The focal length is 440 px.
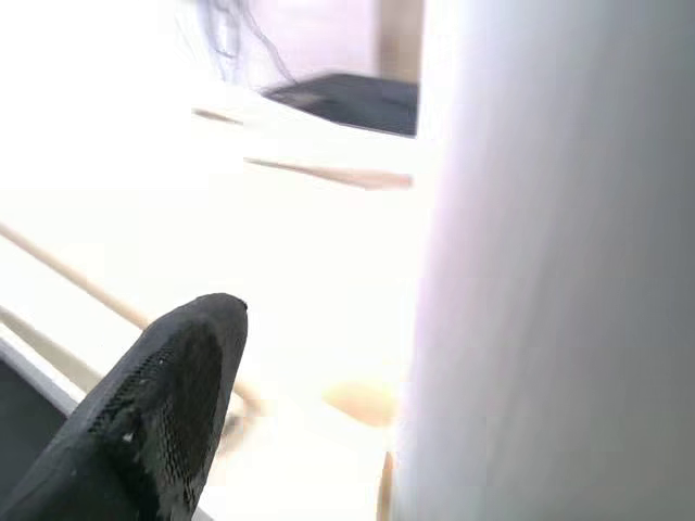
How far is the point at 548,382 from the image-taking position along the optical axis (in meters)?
0.07

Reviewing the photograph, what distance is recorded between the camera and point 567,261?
0.261ft

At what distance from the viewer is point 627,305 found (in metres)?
0.07

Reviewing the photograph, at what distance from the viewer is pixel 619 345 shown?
0.07 metres

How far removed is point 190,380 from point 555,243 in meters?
0.07

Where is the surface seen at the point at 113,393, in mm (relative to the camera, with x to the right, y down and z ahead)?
(-34, 20, 65)

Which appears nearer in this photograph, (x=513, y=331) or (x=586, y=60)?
(x=513, y=331)

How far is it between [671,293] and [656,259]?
0.060ft

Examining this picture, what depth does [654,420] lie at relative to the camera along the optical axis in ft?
0.20

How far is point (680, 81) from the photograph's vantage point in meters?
0.10

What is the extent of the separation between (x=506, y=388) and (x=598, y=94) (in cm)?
8.6

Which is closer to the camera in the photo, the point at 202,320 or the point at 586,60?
the point at 202,320

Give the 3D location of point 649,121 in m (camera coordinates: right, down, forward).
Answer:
(0.068, -0.031, 0.098)

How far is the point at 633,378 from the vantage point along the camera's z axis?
6.2 cm

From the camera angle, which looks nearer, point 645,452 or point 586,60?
point 645,452

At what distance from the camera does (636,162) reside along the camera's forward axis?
82 millimetres

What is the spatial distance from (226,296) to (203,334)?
1.20 inches

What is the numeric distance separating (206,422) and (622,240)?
0.08 metres

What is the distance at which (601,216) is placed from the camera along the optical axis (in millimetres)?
80

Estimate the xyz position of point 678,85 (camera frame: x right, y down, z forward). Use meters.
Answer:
(0.078, -0.040, 0.102)

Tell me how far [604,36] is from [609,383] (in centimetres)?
9.7
